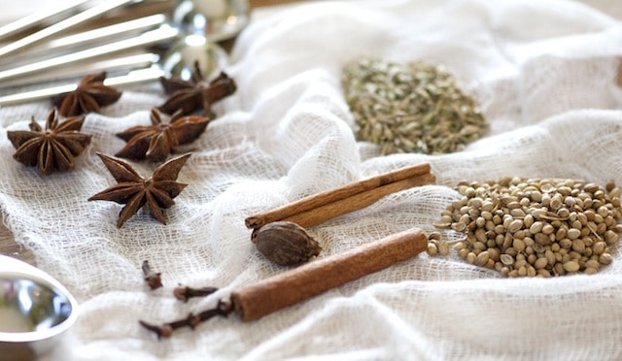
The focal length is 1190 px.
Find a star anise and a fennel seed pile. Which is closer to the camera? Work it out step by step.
Star anise: pixel (142, 187), depth ≈ 47.0 cm
Fennel seed pile: pixel (410, 107), depth ≈ 54.9 cm
Compare the depths: 47.0 < 54.9
Closer to the camera: star anise
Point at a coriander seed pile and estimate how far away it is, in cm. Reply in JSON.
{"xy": [535, 224], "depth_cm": 45.7}
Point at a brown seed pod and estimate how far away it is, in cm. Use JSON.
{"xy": [285, 243], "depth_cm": 44.2}
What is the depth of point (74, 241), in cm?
45.3
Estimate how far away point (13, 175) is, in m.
0.49
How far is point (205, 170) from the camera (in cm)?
50.9
